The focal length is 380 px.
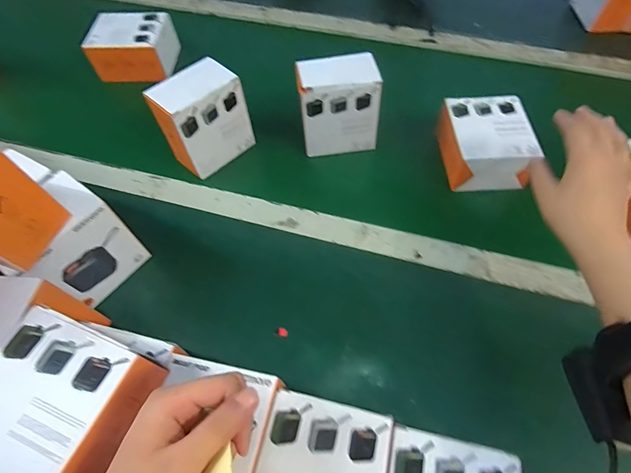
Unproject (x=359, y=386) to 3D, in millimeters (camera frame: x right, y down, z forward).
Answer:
(44, 150, 379)

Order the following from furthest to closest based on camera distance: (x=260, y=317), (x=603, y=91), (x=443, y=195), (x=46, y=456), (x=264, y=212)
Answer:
(x=603, y=91), (x=443, y=195), (x=264, y=212), (x=260, y=317), (x=46, y=456)

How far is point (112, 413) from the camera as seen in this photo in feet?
0.875

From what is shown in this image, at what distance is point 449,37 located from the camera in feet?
2.183

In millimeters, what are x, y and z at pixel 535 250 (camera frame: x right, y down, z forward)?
(316, 20, 532)

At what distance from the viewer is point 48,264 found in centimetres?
36.0

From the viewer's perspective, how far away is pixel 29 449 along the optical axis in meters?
0.251

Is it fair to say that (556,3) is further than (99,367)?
Yes

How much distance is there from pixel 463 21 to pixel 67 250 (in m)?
0.742

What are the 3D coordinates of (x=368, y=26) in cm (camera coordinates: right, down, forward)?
(10.2, -39.8, 71.6)

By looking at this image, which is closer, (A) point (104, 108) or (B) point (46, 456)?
(B) point (46, 456)

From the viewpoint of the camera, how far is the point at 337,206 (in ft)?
2.055

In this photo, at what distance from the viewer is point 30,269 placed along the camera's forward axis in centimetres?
34.8

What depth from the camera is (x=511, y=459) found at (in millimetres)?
285

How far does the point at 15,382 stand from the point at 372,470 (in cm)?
26.3

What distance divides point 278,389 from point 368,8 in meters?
0.851

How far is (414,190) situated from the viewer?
0.606 metres

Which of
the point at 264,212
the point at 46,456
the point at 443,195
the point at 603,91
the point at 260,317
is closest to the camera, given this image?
the point at 46,456

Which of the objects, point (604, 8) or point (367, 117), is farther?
point (604, 8)

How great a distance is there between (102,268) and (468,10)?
756 millimetres

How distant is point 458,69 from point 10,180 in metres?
0.744

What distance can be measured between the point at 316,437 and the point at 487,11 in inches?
31.10

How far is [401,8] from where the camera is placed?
2.511 ft
